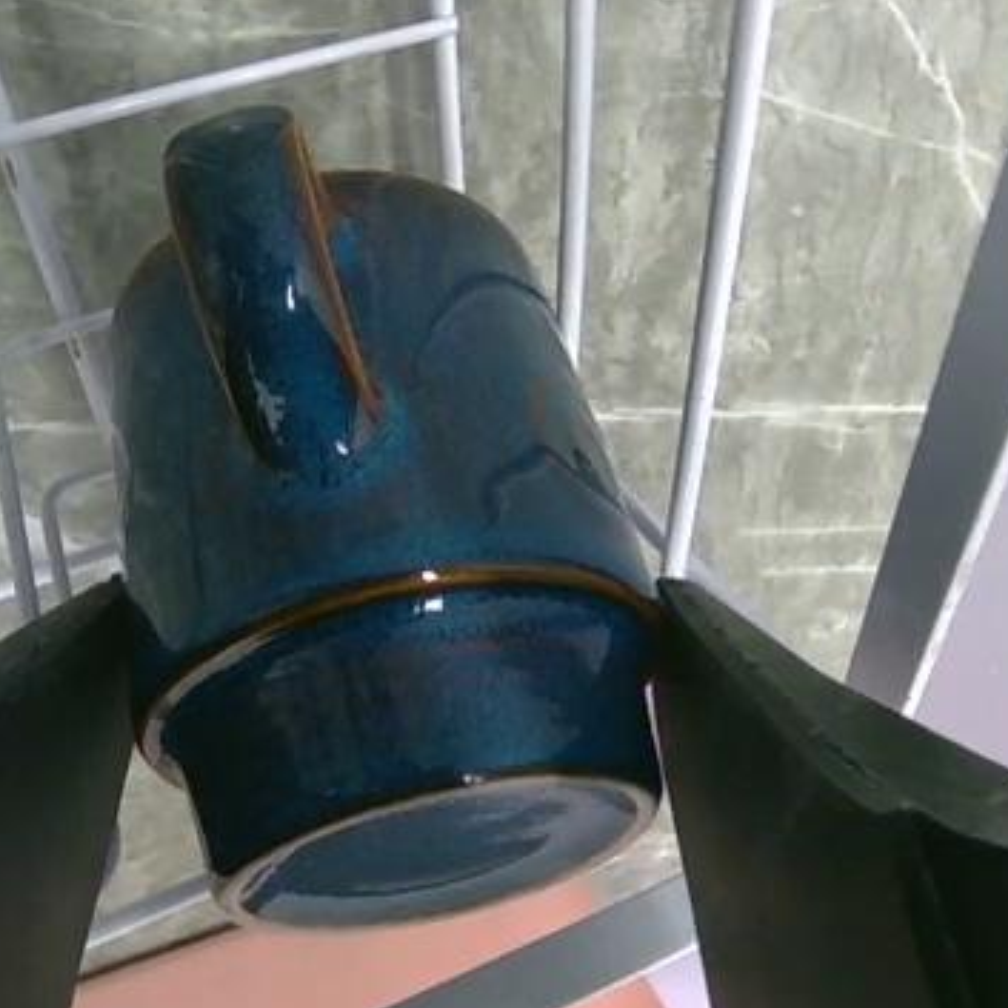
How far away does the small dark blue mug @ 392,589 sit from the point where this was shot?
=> Roughly 0.114 m from the viewpoint.
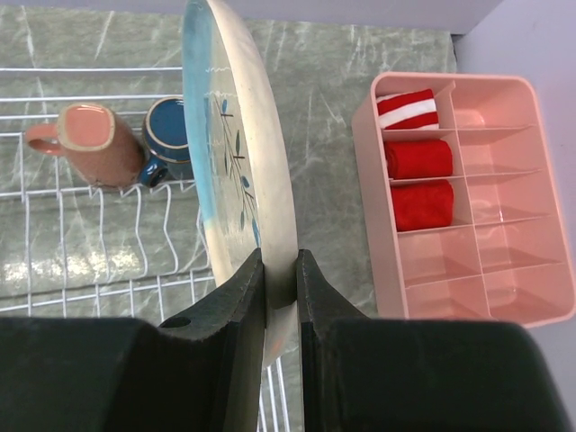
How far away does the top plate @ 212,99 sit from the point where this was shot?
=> Roughly 0.245 m from the viewpoint.
